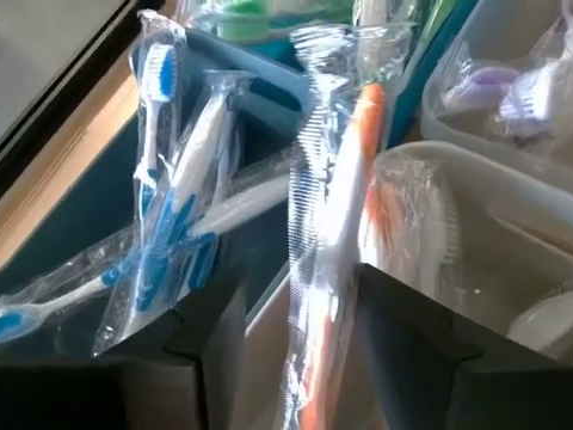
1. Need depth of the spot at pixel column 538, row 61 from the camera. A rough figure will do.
6 in
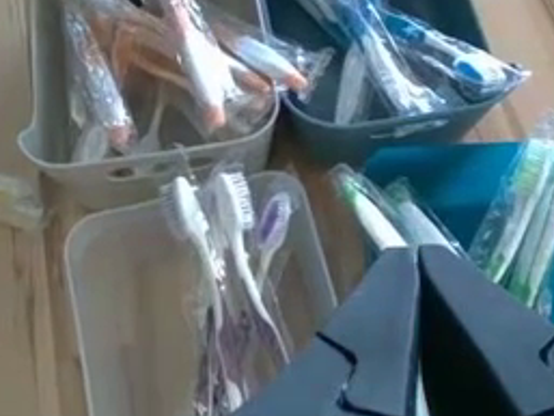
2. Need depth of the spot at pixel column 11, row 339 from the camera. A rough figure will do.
16 in
